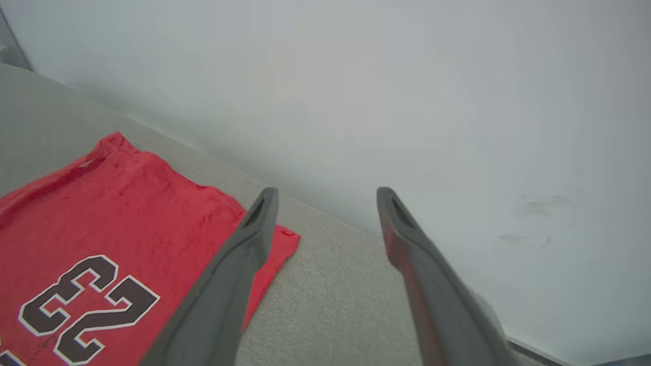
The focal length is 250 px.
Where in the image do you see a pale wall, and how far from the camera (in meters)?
(407, 76), 0.384 meters

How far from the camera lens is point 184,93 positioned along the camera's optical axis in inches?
22.07

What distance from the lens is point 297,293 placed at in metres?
0.302

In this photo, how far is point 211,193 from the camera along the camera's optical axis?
1.180ft

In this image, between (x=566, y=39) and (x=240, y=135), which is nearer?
(x=566, y=39)

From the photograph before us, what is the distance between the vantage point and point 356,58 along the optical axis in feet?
1.291

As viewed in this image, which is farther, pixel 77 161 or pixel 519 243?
pixel 519 243

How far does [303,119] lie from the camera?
0.491m

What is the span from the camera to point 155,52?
20.59 inches

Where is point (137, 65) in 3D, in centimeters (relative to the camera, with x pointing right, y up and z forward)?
(-43.3, 26.1, 56.4)

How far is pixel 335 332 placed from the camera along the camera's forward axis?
284 millimetres

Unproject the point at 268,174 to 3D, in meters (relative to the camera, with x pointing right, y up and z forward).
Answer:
(-0.137, 0.010, 0.614)

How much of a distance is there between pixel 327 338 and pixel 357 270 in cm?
10.2

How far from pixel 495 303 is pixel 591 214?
32.8cm

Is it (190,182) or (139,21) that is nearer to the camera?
(190,182)

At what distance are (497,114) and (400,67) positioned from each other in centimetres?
16.3

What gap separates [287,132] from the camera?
20.57 inches

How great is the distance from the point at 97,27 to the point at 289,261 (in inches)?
27.03
